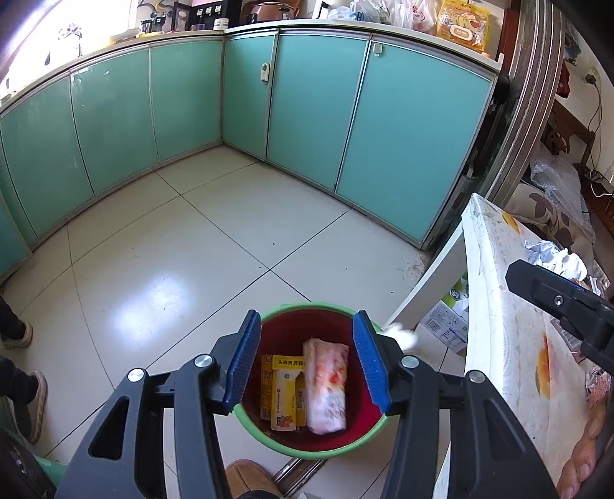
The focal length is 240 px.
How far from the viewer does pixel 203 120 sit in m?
1.072

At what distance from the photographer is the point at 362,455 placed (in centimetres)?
38.4

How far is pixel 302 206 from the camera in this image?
3.094 feet

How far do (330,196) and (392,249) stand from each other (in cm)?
36.9

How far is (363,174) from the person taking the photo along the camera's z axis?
836 millimetres

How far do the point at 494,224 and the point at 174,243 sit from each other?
85.7cm

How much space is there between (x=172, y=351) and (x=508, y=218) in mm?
745

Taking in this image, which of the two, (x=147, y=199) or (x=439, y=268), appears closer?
(x=439, y=268)

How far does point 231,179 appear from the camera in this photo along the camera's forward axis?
1022 millimetres

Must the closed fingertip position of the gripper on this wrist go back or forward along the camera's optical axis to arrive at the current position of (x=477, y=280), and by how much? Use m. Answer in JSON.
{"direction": "forward", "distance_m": 0.073}

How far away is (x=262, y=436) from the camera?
21.9cm

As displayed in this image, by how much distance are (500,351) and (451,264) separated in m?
0.261

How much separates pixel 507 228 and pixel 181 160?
56.31 inches

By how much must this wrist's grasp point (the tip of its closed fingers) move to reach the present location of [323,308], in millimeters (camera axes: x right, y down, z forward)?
(25, 44, 239)

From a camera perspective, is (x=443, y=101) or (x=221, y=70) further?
(x=221, y=70)

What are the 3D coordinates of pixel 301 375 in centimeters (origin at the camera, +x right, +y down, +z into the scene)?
(-1.1, 20.4, 37.7)

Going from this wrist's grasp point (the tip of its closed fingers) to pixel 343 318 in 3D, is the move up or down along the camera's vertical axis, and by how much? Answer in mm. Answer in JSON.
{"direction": "down", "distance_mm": 63}

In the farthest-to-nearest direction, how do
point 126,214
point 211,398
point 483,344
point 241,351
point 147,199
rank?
point 147,199
point 126,214
point 483,344
point 241,351
point 211,398

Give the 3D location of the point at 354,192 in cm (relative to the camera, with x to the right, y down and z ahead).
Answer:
(19.0, -26.5, 91.1)

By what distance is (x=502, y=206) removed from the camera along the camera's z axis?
383 millimetres

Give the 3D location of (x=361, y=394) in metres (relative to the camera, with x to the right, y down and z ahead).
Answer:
(0.097, 0.247, 0.369)

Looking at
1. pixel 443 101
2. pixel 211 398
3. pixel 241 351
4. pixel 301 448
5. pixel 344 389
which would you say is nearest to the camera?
pixel 211 398

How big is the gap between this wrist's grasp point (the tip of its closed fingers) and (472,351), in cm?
15.2

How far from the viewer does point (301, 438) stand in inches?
12.74

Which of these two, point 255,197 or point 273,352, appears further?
point 255,197

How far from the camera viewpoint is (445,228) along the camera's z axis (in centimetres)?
76.2

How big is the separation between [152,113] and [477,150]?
137.6 centimetres
